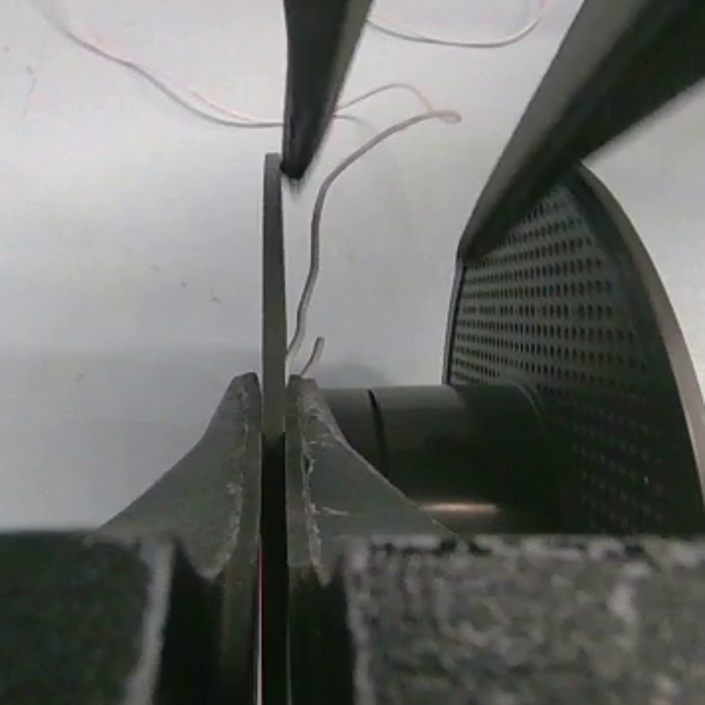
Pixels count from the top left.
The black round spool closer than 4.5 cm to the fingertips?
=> no
